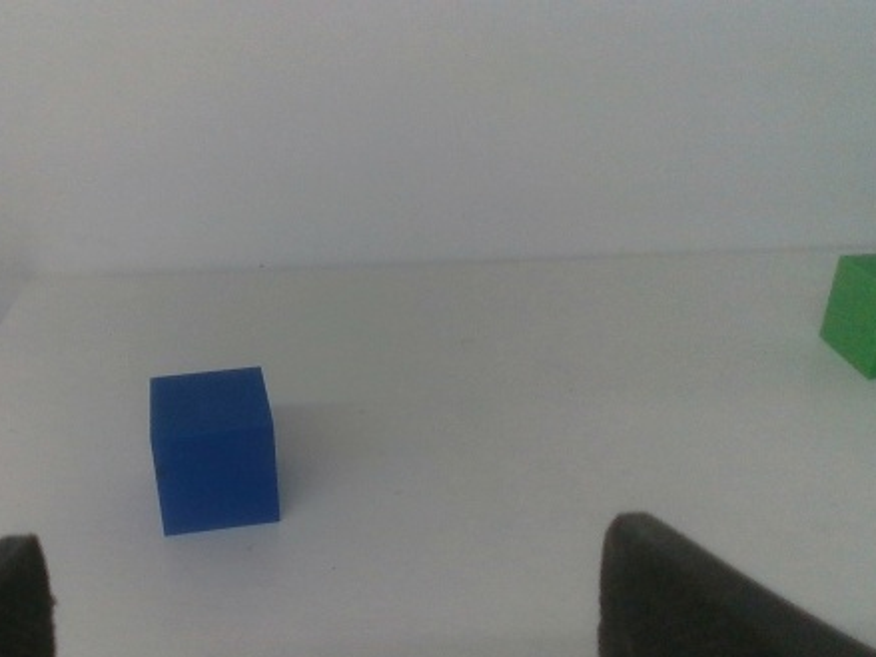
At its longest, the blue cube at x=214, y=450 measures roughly 7 cm.
